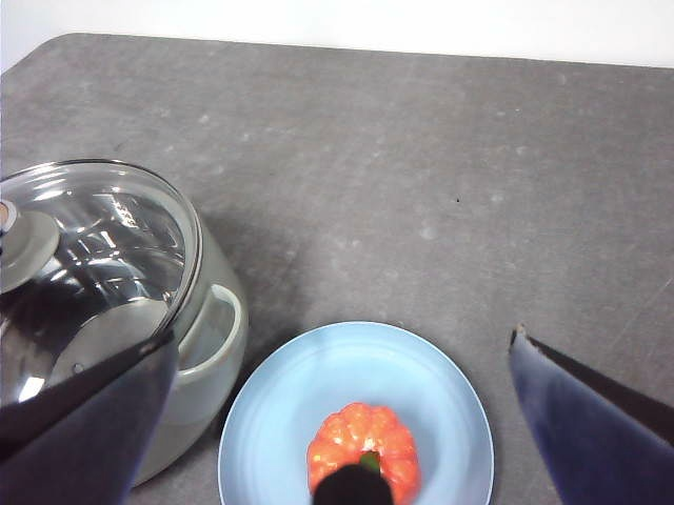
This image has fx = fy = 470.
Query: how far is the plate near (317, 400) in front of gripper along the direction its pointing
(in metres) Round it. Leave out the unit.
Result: 0.21
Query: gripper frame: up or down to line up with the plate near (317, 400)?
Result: down
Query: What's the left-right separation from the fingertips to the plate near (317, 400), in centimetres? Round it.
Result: 2 to the left
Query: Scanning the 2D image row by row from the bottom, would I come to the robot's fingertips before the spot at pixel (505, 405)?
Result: no
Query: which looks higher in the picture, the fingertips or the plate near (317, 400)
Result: the fingertips
